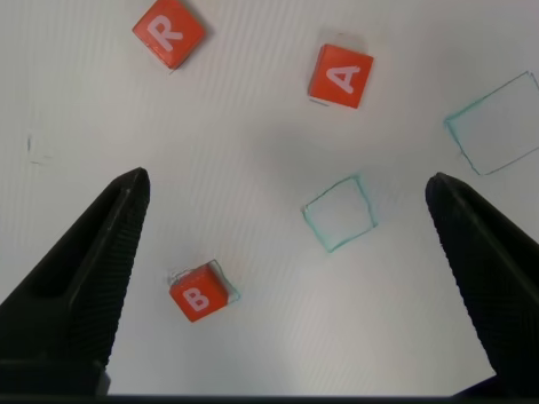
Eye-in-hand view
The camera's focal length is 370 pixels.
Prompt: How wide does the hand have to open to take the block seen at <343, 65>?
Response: 3 cm

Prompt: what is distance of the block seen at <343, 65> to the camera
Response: 21 cm

